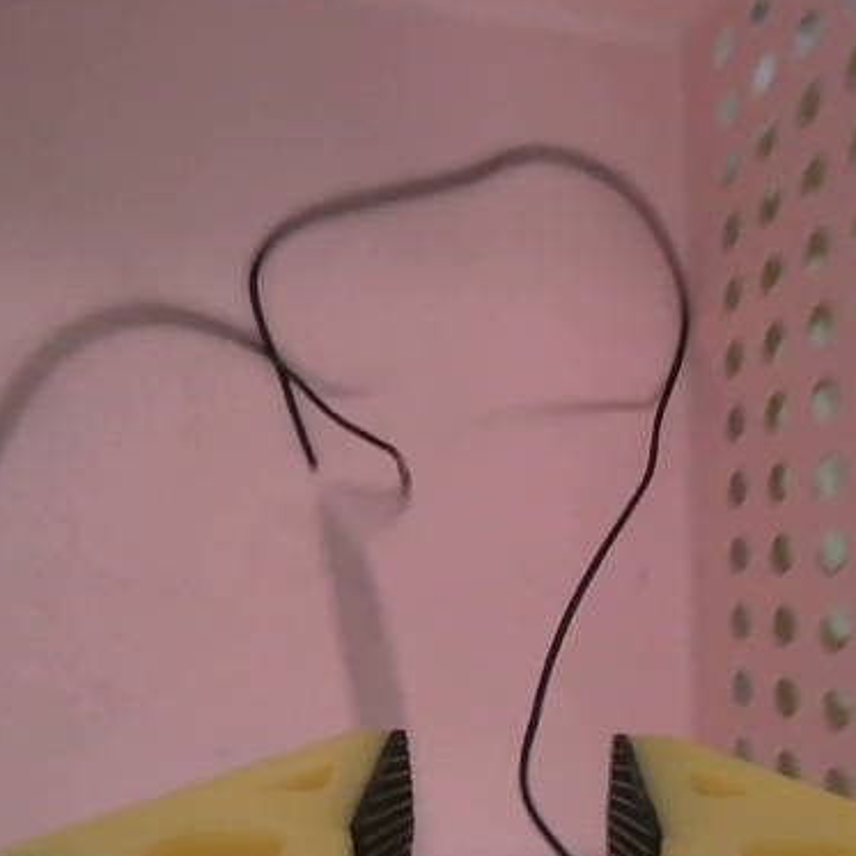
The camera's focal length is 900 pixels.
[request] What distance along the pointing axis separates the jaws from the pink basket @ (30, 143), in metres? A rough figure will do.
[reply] About 0.13 metres.
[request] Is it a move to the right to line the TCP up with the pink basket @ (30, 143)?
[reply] No.
